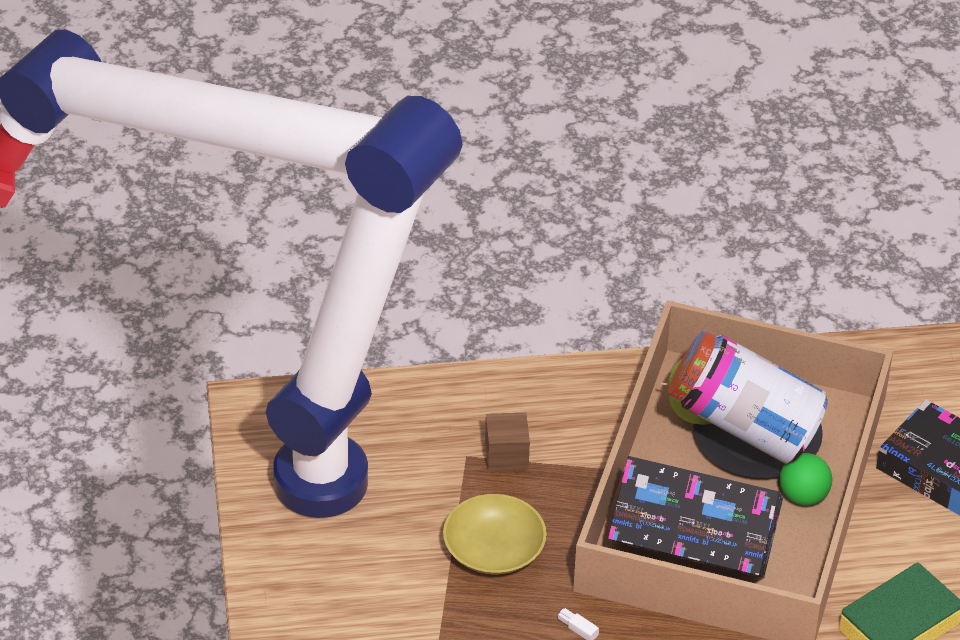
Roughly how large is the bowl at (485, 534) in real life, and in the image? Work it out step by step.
Real span ≈ 10.9 cm
Edges: (443, 534), (545, 534)
Apparent span = 545 - 443 = 102 px
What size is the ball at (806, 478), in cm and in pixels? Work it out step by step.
Real span ≈ 5.6 cm
Edges: (784, 493), (828, 466)
Apparent span = sqrt((828 - 784)^2 + (493 - 466)^2) = 52 px
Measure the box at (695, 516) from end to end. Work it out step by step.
Real span ≈ 16.7 cm
Edges: (618, 498), (773, 535)
Apparent span = sqrt((773 - 618)^2 + (535 - 498)^2) = 159 px
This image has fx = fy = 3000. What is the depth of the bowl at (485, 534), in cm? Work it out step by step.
Depth = focal length * real span / apparent span = 3000 * 10.9 / 102 = 320.6 cm
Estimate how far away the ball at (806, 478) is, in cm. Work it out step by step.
Depth = focal length * real span / apparent span = 3000 * 5.6 / 52 = 323.1 cm
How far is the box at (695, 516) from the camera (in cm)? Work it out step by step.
Depth = focal length * real span / apparent span = 3000 * 16.7 / 159 = 315.1 cm
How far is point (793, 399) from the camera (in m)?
3.194
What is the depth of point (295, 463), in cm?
323.3
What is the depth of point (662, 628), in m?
3.146
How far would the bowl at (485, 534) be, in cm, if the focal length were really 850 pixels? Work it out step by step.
Depth = focal length * real span / apparent span = 850 * 10.9 / 102 = 90.8 cm
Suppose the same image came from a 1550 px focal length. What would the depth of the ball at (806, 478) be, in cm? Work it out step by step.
Depth = focal length * real span / apparent span = 1550 * 5.6 / 52 = 166.9 cm
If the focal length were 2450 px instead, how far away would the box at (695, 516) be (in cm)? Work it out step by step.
Depth = focal length * real span / apparent span = 2450 * 16.7 / 159 = 257.3 cm
